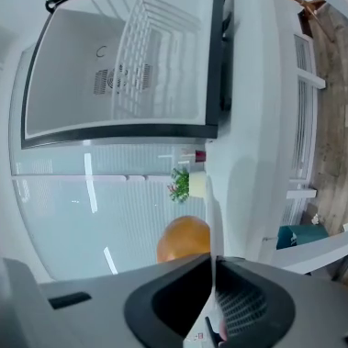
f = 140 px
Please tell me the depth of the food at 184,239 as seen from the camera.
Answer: Looks like 12 cm.
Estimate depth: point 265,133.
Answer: Roughly 12 cm.
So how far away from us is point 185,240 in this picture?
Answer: I'd estimate 12 cm.
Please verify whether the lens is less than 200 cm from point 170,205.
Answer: Yep
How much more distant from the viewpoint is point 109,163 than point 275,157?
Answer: Point 109,163 is 69 cm farther back.
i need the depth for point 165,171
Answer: 78 cm from the camera.
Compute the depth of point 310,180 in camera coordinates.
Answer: That's 64 cm.
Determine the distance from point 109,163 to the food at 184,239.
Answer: Around 79 cm.
